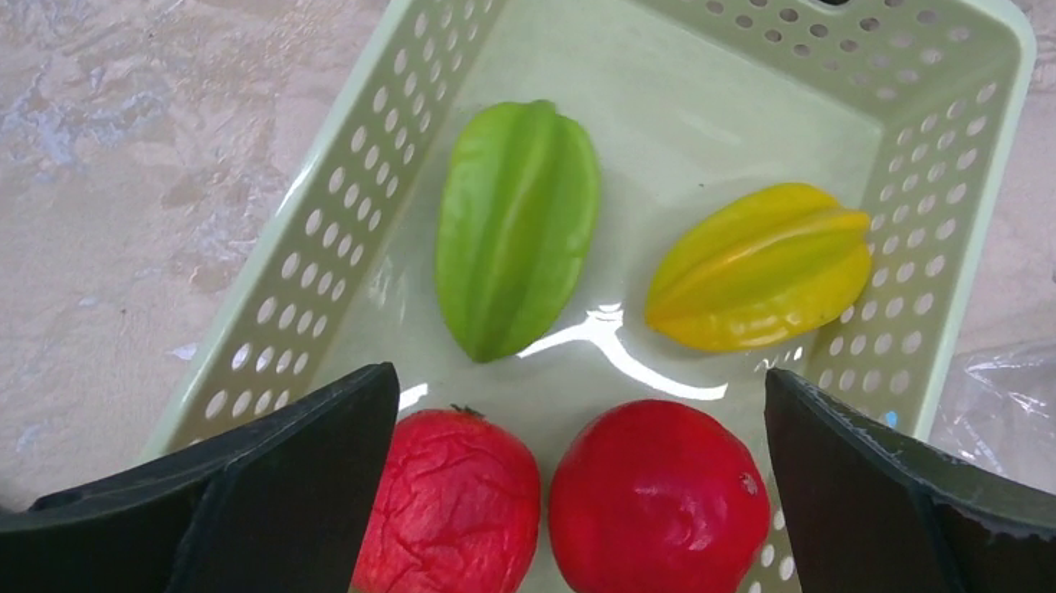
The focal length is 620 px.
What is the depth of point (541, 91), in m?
0.282
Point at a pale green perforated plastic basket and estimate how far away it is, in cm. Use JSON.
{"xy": [986, 146], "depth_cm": 22.3}
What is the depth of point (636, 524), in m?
0.170
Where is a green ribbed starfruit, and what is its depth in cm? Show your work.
Position in the image: (517, 225)
Edge pixels: (501, 357), (531, 101)
Apparent size = sqrt((531 - 501)^2 + (357 - 101)^2) = 258 px
Actual size: about 9.4 cm
Depth = focal length * actual size / apparent size = 620 * 9.4 / 258 = 22.6 cm
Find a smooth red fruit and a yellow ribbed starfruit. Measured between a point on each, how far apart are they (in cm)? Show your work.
Smooth red fruit: pixel (655, 507), depth: about 17.0 cm
Yellow ribbed starfruit: pixel (760, 268), depth: about 22.9 cm
Gap across the image: about 7.9 cm
Depth gap = 22.9 - 17.0 = 5.9 cm
Total distance = sqrt(gap across the image^2 + depth gap^2) = sqrt(7.9^2 + 5.9^2) = 9.9 cm
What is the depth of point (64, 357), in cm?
23.4
